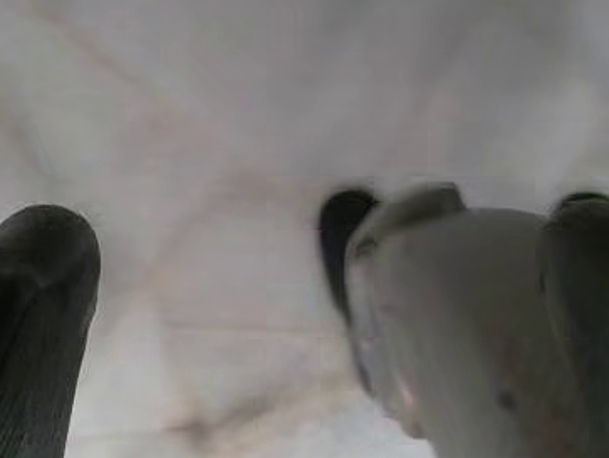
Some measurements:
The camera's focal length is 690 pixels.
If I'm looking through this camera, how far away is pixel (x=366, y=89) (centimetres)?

58.5 cm

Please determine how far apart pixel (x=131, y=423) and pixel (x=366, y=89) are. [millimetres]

360 mm

